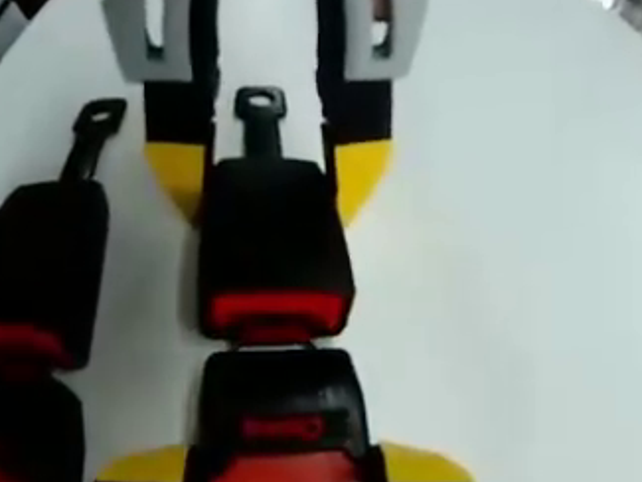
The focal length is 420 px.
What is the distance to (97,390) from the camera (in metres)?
0.126

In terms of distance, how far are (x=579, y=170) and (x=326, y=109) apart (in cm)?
22.6

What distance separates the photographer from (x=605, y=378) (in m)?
0.166

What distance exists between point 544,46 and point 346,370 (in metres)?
0.470

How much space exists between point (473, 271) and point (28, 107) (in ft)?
0.895

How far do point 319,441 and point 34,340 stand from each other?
0.095m

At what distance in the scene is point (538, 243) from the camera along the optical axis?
207mm

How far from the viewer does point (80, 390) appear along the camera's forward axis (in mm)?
125

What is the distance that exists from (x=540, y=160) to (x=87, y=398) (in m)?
0.288

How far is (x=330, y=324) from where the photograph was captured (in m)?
0.142

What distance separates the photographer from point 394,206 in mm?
202

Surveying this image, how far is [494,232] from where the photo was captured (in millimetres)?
205

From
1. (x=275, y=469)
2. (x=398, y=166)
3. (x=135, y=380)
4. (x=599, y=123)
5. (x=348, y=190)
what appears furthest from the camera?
(x=599, y=123)

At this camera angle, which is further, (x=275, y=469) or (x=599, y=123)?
(x=599, y=123)

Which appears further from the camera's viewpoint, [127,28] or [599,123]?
[599,123]

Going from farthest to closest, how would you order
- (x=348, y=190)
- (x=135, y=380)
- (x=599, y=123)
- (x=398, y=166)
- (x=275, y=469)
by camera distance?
(x=599, y=123) → (x=398, y=166) → (x=348, y=190) → (x=135, y=380) → (x=275, y=469)

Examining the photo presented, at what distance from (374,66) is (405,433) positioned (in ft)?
0.413

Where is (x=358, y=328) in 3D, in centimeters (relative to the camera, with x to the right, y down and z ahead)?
(1.5, 3.4, 16.0)

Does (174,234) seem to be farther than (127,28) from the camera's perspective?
Yes

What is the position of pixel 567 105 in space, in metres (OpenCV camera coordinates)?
(0.229, -0.125, 0.322)

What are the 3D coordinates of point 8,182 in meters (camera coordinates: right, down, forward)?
(-0.160, -0.033, 0.171)

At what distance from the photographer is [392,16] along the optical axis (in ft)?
0.374

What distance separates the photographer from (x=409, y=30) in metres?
0.117
